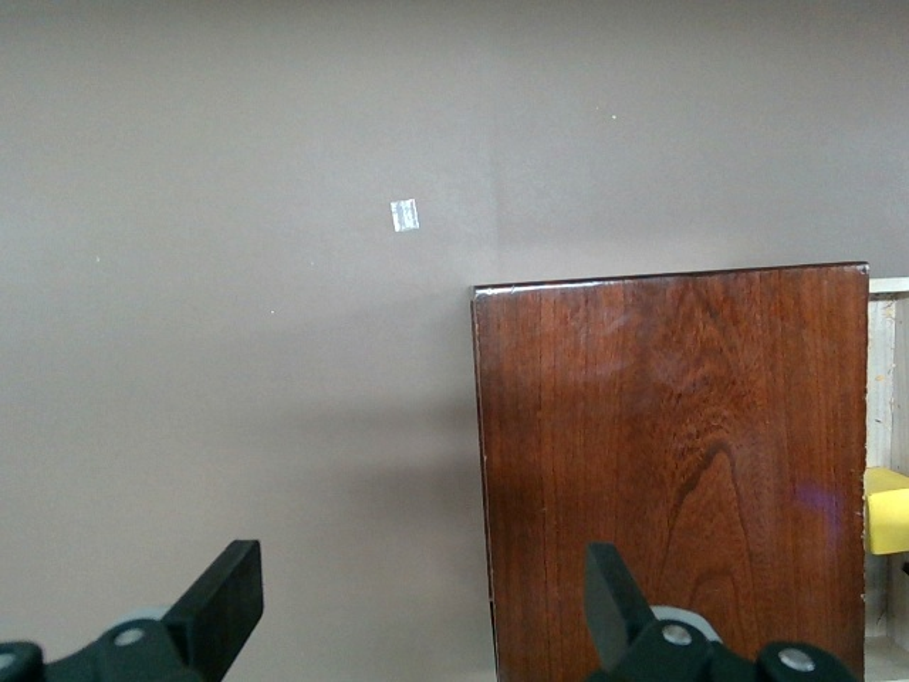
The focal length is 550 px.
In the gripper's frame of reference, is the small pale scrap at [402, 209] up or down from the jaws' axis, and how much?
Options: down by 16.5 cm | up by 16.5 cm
up by 16.5 cm
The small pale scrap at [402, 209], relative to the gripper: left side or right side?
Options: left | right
left
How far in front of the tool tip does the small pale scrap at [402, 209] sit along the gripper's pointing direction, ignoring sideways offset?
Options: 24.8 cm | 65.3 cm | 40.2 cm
40.2 cm
